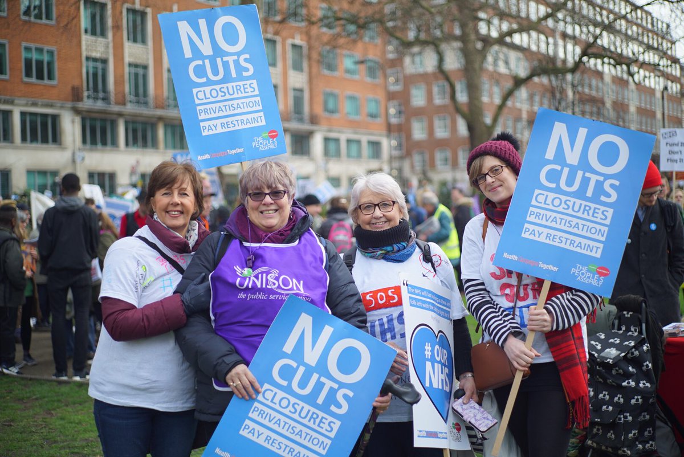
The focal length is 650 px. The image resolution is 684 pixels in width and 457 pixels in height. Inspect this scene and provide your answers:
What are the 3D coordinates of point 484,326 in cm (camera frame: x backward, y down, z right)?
(-317, 48, 70)

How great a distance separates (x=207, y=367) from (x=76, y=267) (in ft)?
16.3

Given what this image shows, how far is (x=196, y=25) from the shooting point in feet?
13.3

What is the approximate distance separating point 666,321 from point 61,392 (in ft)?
19.2

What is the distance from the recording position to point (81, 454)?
5.02 meters

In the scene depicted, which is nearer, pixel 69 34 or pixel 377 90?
pixel 69 34

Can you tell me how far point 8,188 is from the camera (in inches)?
1414

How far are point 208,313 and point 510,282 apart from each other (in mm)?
1467

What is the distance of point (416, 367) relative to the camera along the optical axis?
302 cm

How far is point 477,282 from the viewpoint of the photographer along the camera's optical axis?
3.27 m

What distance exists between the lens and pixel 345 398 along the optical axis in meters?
2.71

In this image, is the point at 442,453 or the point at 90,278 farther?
the point at 90,278

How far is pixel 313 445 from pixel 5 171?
1501 inches

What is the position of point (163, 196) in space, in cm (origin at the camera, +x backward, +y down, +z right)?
(-311, -15, -85)

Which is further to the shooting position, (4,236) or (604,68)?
(604,68)

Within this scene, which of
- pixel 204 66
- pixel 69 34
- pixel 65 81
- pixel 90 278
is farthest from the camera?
pixel 65 81

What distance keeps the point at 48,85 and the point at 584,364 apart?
131ft

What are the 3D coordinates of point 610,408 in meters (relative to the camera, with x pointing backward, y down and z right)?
(-4.32, 1.20, 1.78)

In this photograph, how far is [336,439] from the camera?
268cm

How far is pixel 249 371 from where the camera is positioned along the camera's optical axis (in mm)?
2697

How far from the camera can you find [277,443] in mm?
2676

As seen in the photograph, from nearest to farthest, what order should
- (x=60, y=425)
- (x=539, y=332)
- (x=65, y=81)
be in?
(x=539, y=332) < (x=60, y=425) < (x=65, y=81)

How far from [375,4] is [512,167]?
52.5 feet
